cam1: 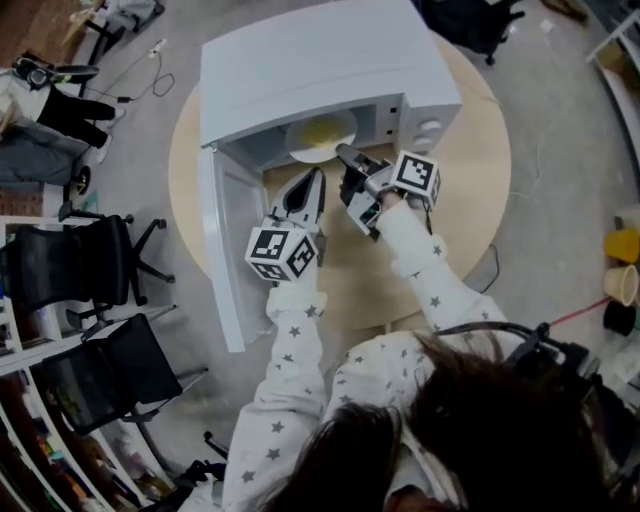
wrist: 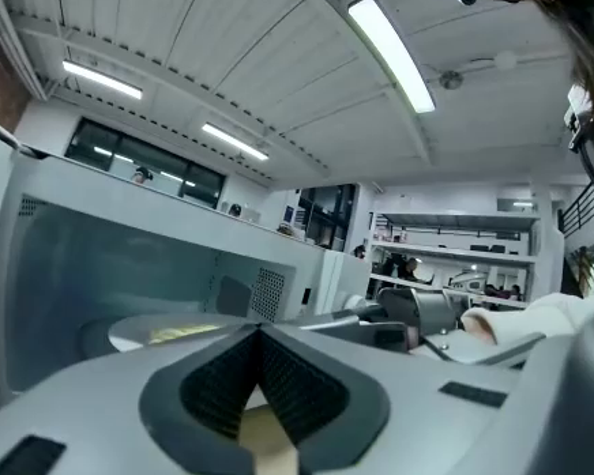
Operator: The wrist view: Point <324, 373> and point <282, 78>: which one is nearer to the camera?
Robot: point <324, 373>
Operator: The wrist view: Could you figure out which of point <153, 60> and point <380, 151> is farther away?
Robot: point <380, 151>
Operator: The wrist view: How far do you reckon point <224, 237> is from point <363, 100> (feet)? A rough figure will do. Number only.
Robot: 10
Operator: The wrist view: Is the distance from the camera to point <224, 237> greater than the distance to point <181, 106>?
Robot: Nope.
